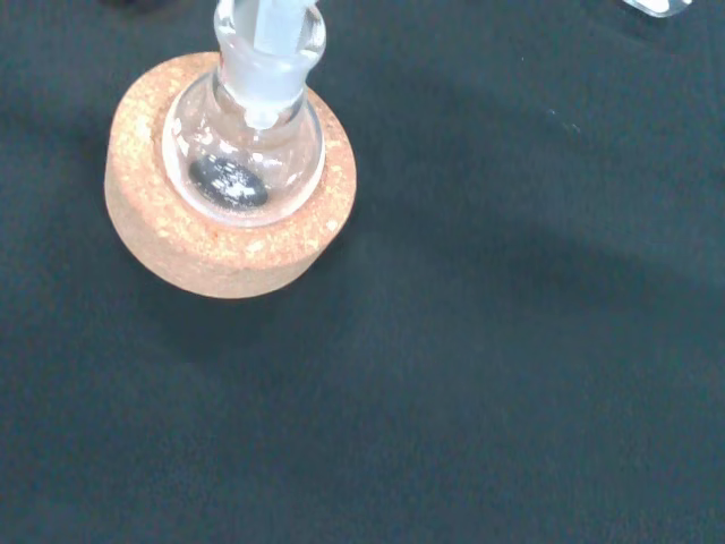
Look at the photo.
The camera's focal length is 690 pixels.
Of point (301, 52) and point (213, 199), point (213, 199) is lower.
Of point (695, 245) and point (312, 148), point (695, 245) is lower.
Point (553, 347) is 0.0 inches above the table.
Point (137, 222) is 0.9 inches above the table.
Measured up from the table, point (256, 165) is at 1.6 inches.
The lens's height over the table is 8.6 inches.
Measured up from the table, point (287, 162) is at 1.6 inches.
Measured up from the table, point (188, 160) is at 1.4 inches.
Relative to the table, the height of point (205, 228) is 1.2 inches.
